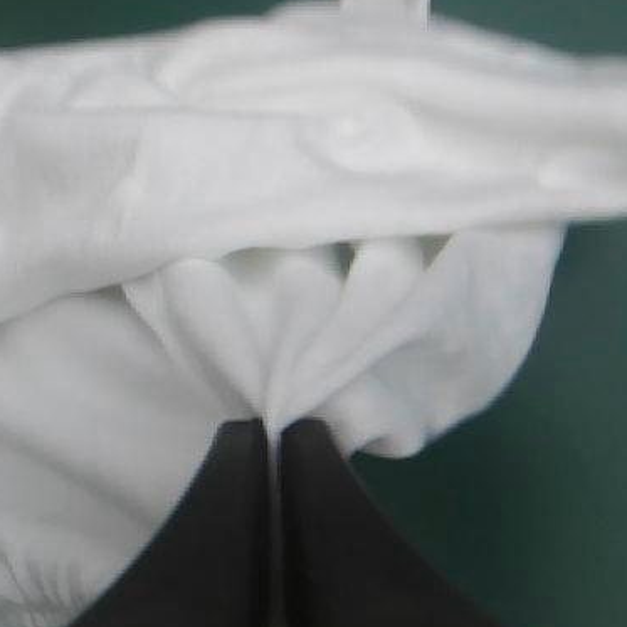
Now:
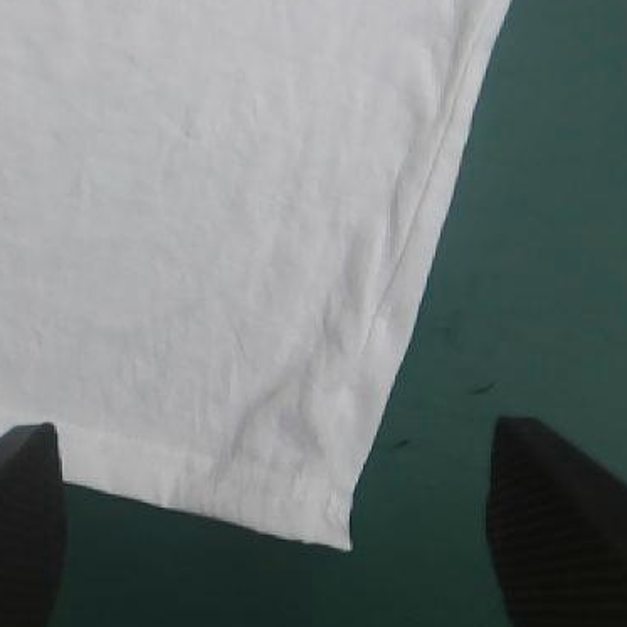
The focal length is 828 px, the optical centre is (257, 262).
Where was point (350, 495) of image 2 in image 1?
out of view
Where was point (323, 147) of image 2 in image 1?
out of view
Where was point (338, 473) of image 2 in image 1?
out of view
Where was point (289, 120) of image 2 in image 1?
out of view
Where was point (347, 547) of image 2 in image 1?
out of view
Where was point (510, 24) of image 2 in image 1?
out of view
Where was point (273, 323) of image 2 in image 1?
out of view
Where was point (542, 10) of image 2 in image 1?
out of view
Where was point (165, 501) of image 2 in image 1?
out of view
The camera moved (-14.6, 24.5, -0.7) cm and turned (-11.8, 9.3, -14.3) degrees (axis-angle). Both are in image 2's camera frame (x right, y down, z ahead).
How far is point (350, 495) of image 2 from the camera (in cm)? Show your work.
Match in image 1: out of view, so can't triangulate
Estimated depth ≈ 27.6 cm
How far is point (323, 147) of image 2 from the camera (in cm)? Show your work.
Match in image 1: out of view, so can't triangulate
Estimated depth ≈ 26.6 cm
